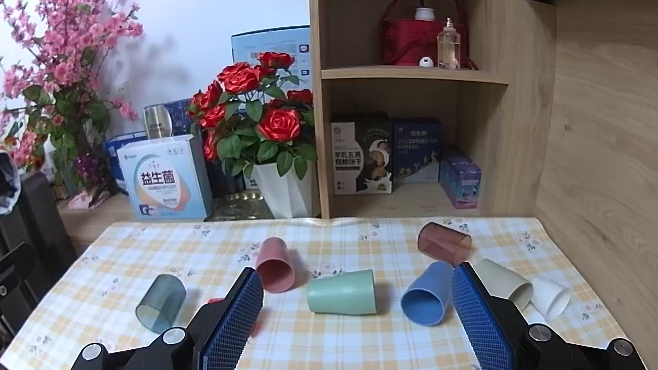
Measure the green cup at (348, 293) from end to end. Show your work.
Physical size ≈ 10.5 cm
Endpoints: (306, 299), (374, 291)
Size in the image = √((374 - 306)² + (299 - 291)²) = 68 px
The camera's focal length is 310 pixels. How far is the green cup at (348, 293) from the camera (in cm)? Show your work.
Distance = focal length × physical size / size in the image = 310 × 10.5 / 68 = 47.9 cm
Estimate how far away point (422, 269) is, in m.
0.58
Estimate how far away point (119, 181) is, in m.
0.97
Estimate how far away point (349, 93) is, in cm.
94.5
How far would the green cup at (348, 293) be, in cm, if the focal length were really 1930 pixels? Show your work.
Distance = focal length × physical size / size in the image = 1930 × 10.5 / 68 = 298.0 cm
